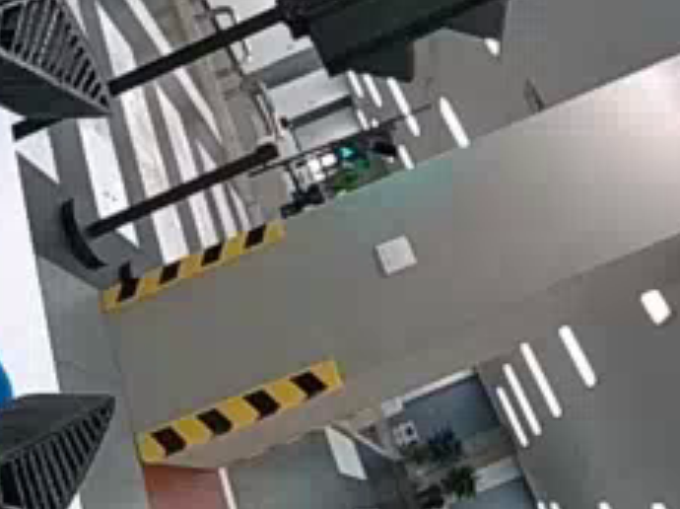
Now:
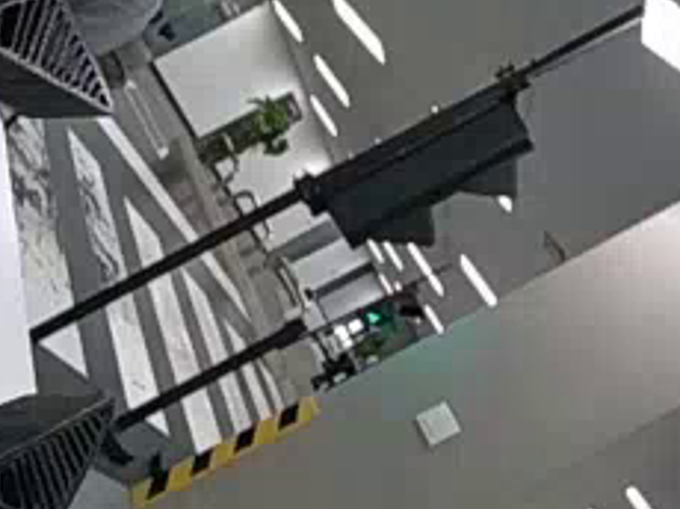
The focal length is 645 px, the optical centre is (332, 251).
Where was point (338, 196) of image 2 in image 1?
[320, 20]
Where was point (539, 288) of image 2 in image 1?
[510, 135]
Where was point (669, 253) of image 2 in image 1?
[642, 111]
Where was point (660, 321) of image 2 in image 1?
[619, 177]
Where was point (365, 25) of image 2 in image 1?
out of view
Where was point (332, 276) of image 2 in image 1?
[310, 107]
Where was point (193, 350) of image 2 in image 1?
[164, 167]
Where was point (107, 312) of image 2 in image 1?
[78, 121]
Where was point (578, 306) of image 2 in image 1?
[544, 156]
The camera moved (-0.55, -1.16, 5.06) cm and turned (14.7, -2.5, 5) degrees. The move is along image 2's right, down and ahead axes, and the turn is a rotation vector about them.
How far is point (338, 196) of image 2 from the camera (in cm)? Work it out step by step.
Match in image 1: (320, 20)
Lens distortion: small
Corrected for the turn = (320, 20) rotated by (-14.7, 2.5, -5) degrees = (336, 195)
Parallax in x = 336 - 338 = -2 px, too small to triangulate
Estimated depth ~ 213.5 cm
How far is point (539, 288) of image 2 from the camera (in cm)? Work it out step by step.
Match in image 1: (510, 135)
Lens distortion: small
Corrected for the turn = (510, 135) rotated by (-14.7, 2.5, -5) degrees = (534, 285)
Parallax in x = 534 - 539 = -5 px, too small to triangulate
Estimated depth ~ 251.3 cm
